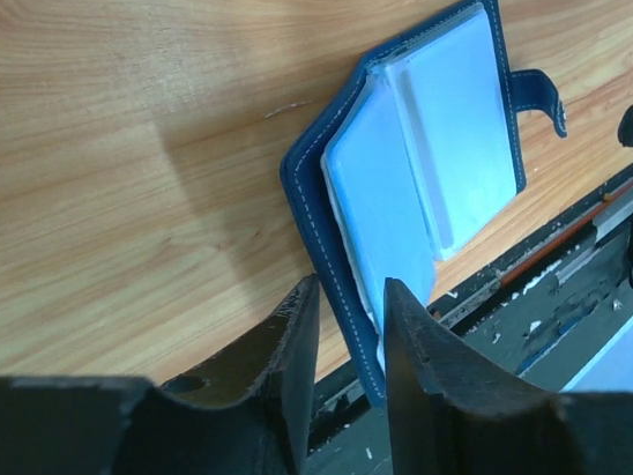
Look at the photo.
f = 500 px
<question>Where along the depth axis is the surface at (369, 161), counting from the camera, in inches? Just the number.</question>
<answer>7</answer>
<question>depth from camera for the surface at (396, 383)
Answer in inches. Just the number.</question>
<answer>4</answer>
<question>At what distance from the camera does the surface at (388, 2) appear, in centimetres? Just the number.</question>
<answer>19</answer>
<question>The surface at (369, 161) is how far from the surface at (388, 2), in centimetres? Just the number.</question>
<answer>7</answer>
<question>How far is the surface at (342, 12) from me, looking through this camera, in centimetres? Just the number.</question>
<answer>18</answer>
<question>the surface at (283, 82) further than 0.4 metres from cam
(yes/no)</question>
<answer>No</answer>
